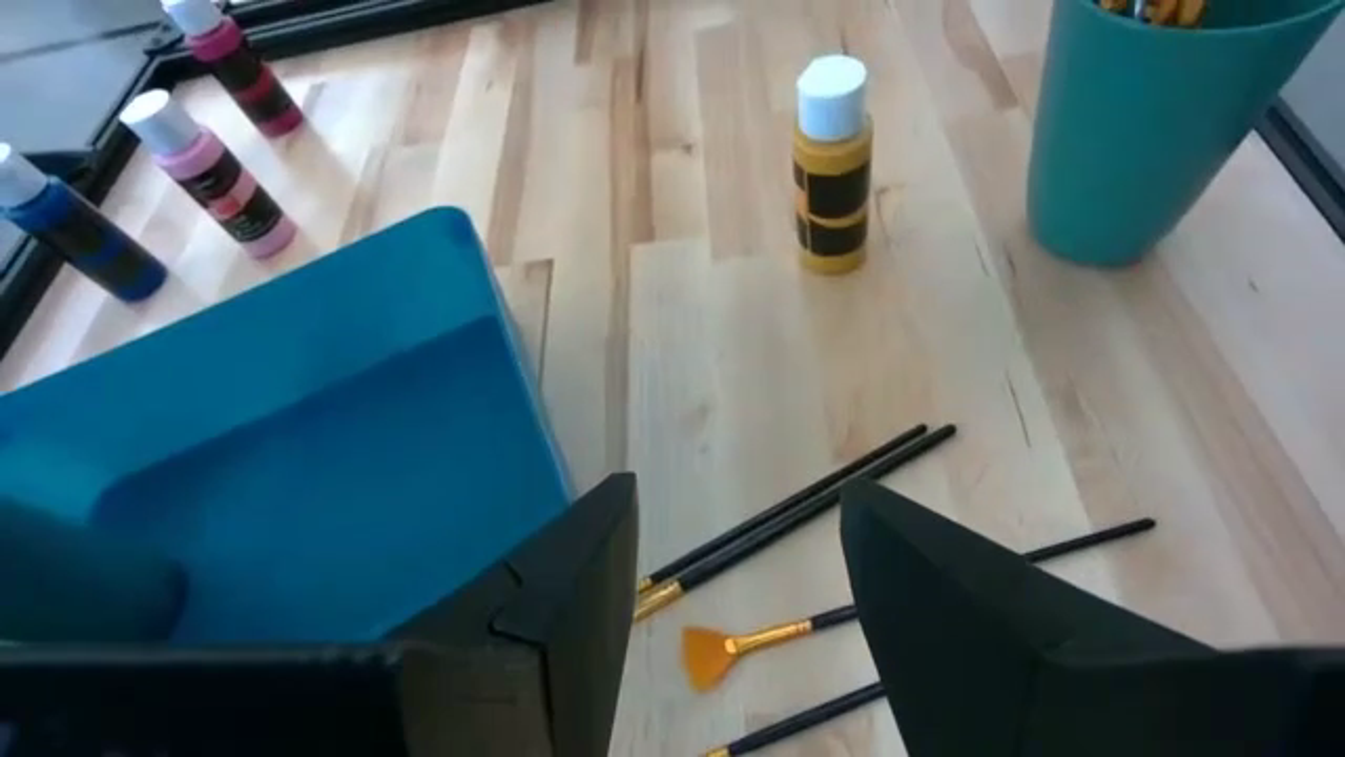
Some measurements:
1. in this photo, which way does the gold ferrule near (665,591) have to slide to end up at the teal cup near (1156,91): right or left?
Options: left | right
right
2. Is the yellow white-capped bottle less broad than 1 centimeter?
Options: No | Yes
No
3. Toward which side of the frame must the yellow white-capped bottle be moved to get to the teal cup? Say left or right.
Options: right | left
right
